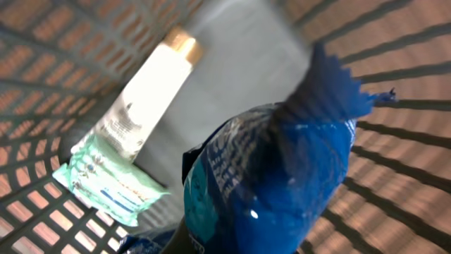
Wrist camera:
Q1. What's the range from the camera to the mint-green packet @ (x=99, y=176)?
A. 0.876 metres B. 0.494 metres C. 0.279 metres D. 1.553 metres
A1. C

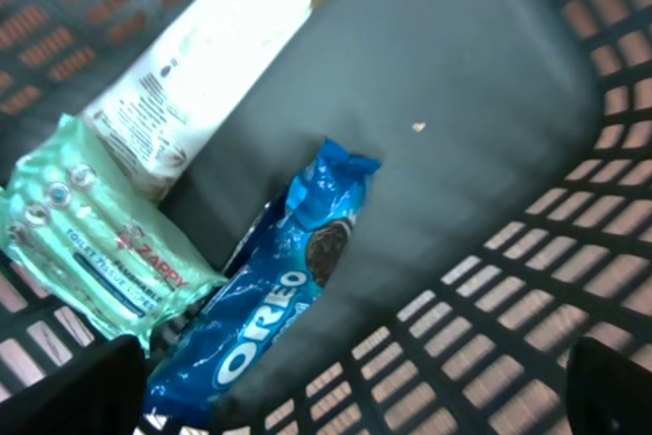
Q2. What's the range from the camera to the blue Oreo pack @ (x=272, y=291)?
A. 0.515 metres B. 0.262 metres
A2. B

